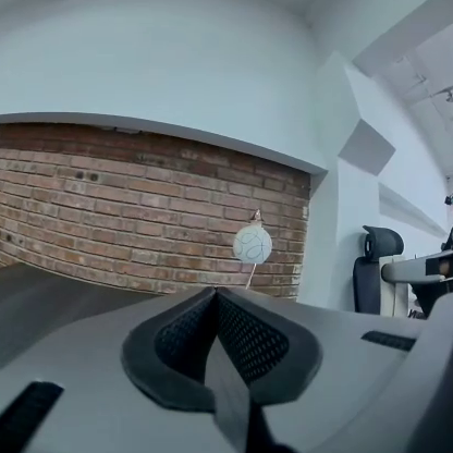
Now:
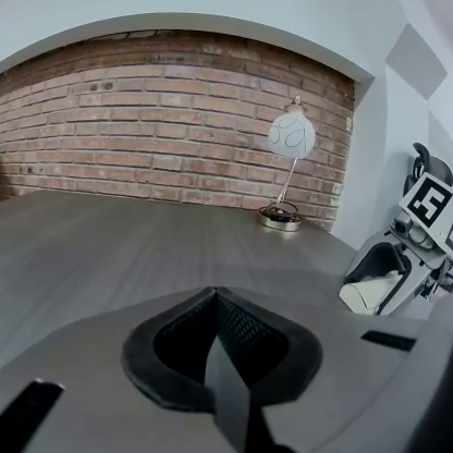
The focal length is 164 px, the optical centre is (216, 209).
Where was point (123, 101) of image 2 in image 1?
[107, 195]
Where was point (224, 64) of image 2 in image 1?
[199, 170]
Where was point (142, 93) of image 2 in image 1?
[124, 190]
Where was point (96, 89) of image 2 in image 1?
[81, 178]
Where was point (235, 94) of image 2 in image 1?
[207, 197]
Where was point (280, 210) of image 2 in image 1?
hidden
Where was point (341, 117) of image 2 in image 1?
[298, 207]
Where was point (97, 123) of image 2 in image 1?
[80, 212]
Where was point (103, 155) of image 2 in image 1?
[84, 243]
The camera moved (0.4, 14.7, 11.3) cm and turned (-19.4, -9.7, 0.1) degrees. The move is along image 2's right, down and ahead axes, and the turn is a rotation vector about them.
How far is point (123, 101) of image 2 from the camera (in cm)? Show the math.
Match in image 1: (107, 195)
Lens distortion: too large to triangulate
Estimated depth ≈ 51.9 cm
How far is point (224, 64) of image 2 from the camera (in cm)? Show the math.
Match in image 1: (199, 170)
Lens distortion: too large to triangulate
Estimated depth ≈ 50.5 cm
